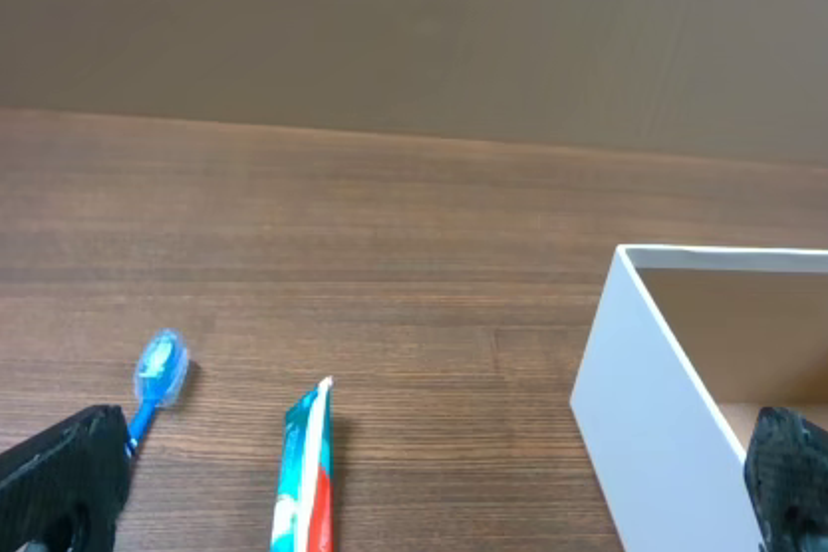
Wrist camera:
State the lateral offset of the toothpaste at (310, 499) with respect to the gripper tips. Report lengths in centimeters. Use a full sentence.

The sideways correction needed to align the end effector with the toothpaste at (310, 499) is 5.1 cm to the left.

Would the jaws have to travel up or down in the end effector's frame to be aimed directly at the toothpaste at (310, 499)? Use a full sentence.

In gripper coordinates, the vertical direction toward the toothpaste at (310, 499) is down.

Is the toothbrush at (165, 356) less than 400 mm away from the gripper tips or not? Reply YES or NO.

YES

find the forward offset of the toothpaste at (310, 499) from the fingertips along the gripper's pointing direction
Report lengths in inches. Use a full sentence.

The along-axis distance from the fingertips to the toothpaste at (310, 499) works out to 4.2 in.

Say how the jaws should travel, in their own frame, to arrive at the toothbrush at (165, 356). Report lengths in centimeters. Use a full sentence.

Measured from the fingertips in the end effector's frame, the toothbrush at (165, 356) lies 13.3 cm to the left, 12.7 cm down and 17.6 cm forward.

